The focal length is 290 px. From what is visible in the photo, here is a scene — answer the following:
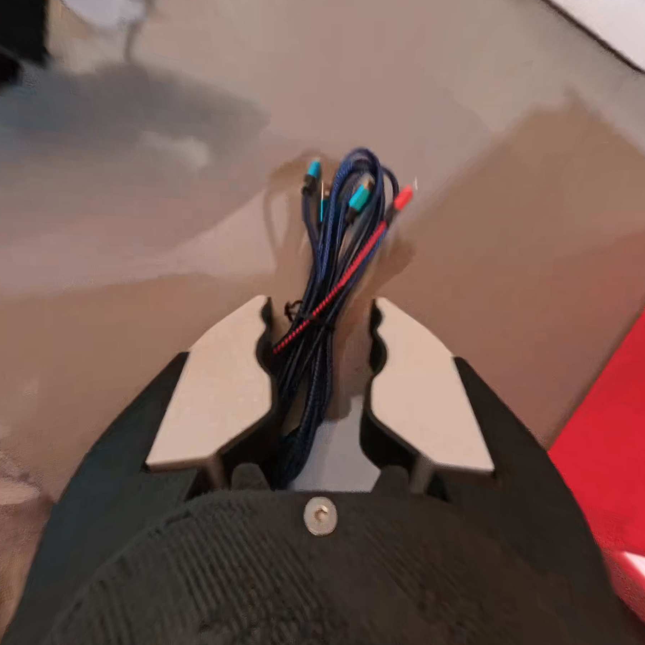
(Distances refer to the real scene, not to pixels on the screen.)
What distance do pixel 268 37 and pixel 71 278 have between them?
0.200m

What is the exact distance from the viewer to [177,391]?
0.260 ft

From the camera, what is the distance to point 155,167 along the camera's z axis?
16.1 centimetres

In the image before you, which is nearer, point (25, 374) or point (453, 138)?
point (25, 374)

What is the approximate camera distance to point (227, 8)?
19.3cm

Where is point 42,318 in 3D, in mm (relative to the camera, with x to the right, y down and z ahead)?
(-133, -2, 137)

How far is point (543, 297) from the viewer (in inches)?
7.05

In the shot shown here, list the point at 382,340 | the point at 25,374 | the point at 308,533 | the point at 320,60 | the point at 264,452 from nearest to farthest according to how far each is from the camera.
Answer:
the point at 308,533 → the point at 264,452 → the point at 382,340 → the point at 25,374 → the point at 320,60

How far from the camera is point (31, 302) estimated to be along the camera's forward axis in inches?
5.42

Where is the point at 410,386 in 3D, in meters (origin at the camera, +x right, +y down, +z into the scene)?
(0.025, 0.018, 0.082)

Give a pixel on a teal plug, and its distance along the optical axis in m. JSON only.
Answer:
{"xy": [360, 197], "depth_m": 0.155}

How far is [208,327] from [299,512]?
0.374 ft

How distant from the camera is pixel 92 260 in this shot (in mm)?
146

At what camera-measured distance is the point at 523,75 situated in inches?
8.62

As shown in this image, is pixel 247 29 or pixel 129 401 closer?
pixel 129 401

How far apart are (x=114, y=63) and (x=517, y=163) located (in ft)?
0.879

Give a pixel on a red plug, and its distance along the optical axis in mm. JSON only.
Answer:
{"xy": [402, 197], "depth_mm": 154}

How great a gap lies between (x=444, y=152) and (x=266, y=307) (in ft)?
0.550

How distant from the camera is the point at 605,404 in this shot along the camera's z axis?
0.150 m
